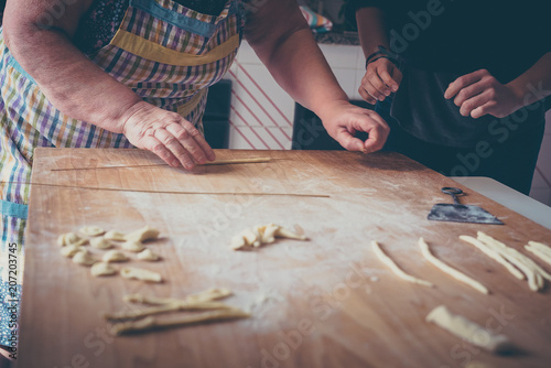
Question: Looking at this photo, what's the depth of the pasta dough at 175,321 (cm)?
Answer: About 100 cm

Question: How long is it, the pasta dough at 175,321 (cm)?
Answer: About 17 cm

Question: What distance is the metal dough cutter at 461,210 from the camera at (cm)?
Answer: About 137 cm

Question: How far is the long wooden dowel at 163,164 from me, looking through this camera (cm)?
Answer: About 151 cm

Question: Decide: the long wooden dowel at 163,164 or the metal dough cutter at 461,210, larger in actual size.
Answer: The long wooden dowel

Question: The metal dough cutter at 461,210 to the pasta dough at 175,321, how far (cm)?
Answer: About 58 cm

